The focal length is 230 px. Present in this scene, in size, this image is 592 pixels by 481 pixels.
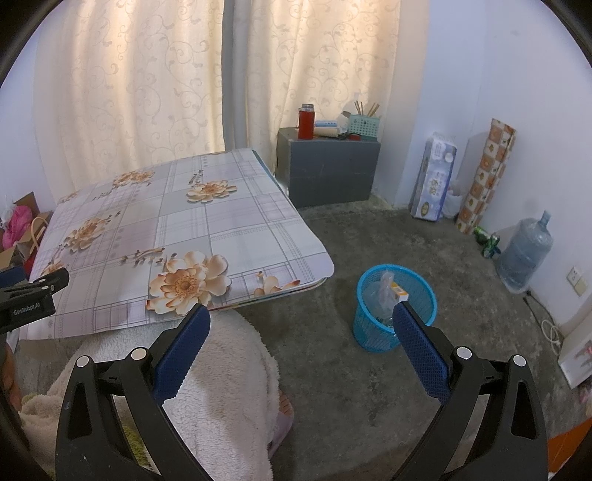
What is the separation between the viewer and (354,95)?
119.5 cm

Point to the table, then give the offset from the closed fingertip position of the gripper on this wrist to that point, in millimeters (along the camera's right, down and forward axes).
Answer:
(222,229), offset (-122, -54, 198)

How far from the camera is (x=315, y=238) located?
31.3 centimetres

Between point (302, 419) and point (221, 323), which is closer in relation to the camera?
point (221, 323)

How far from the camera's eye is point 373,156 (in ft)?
3.852

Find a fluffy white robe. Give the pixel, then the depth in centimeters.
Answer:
(222, 389), 16.8 centimeters

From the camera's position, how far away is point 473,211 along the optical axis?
110.5 centimetres

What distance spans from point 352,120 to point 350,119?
1.2 centimetres

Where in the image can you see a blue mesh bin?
[374,333]

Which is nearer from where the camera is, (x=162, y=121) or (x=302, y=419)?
(x=302, y=419)

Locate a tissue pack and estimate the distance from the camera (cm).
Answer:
(433, 178), 110.6 cm

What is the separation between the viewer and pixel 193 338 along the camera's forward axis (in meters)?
0.088

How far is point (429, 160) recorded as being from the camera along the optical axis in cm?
106.2

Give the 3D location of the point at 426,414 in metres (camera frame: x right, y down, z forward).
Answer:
(0.363, 0.506, 0.442)

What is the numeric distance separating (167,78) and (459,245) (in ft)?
5.801

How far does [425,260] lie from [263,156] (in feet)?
3.268

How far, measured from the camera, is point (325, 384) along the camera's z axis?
0.537 metres

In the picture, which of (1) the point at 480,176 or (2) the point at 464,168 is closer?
(1) the point at 480,176

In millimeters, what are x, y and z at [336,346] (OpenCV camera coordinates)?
(102, 320, 634)

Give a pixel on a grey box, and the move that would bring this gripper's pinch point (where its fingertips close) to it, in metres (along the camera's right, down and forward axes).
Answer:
[329,170], offset (0.143, -0.411, 1.019)

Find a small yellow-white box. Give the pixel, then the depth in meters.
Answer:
[398,292], 0.559 meters

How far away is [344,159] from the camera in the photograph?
113.3cm

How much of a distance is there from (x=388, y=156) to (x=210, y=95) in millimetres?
1063
